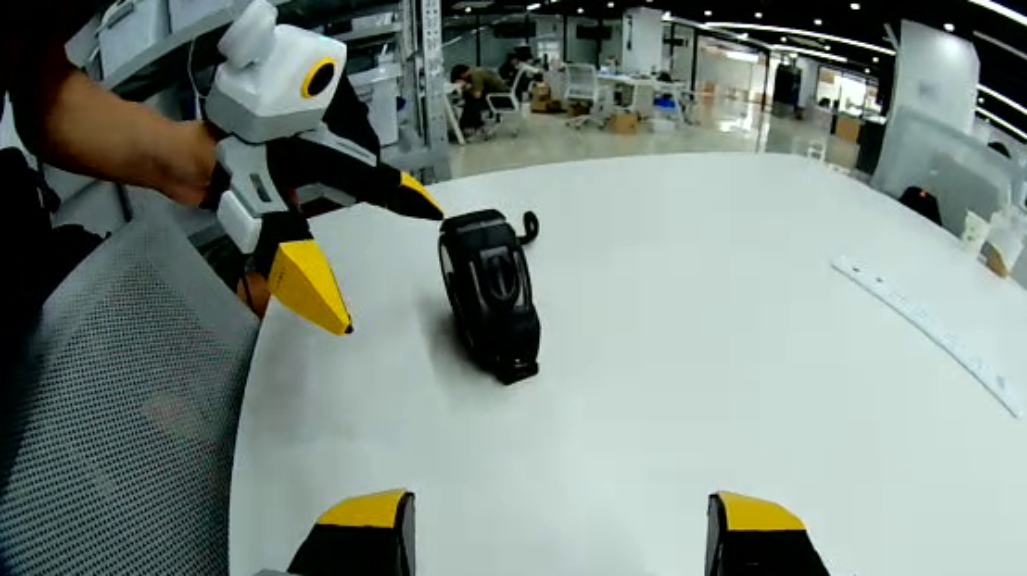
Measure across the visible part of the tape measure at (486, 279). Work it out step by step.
Physical span: about 11.0 cm
Edges: (474, 211), (506, 382)
Apparent span = sqrt((506 - 474)^2 + (382 - 211)^2) = 174 px
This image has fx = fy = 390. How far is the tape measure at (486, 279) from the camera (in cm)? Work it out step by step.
Depth = focal length * physical span / apparent span = 390 * 11.0 / 174 = 24.7 cm
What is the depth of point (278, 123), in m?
0.165
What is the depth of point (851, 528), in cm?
14.0
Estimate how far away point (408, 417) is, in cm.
21.5
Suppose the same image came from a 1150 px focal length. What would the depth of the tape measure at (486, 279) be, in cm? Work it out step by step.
Depth = focal length * physical span / apparent span = 1150 * 11.0 / 174 = 72.7 cm
